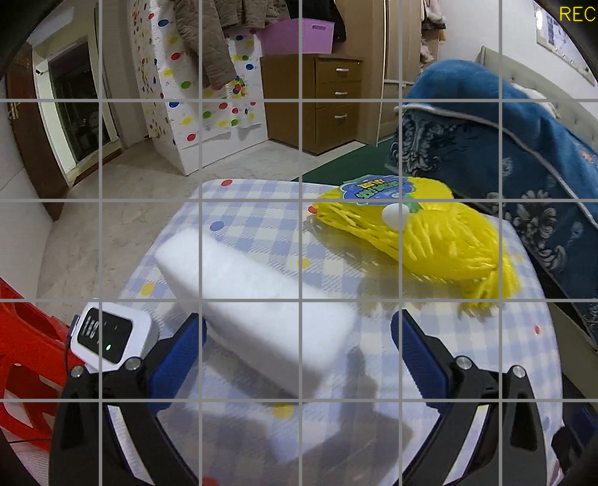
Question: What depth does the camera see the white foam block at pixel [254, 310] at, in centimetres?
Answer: The white foam block at pixel [254, 310] sits about 8.1 cm away.

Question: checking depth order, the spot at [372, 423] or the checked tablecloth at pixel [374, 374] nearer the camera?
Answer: The spot at [372, 423] is closer.

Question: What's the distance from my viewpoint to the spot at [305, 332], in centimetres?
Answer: About 7.5 cm.

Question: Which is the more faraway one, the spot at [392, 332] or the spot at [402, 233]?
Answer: I think the spot at [402, 233].

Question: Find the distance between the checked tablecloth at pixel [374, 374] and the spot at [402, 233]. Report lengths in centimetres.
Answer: The distance is about 9.2 cm.

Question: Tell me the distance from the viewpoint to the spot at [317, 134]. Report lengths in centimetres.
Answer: It's roughly 114.4 cm from the lens.

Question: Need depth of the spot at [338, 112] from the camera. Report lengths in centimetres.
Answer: The camera is 111.6 cm from the spot at [338, 112].

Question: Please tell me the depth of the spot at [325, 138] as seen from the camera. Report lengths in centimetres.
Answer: I'd estimate 119.8 cm.

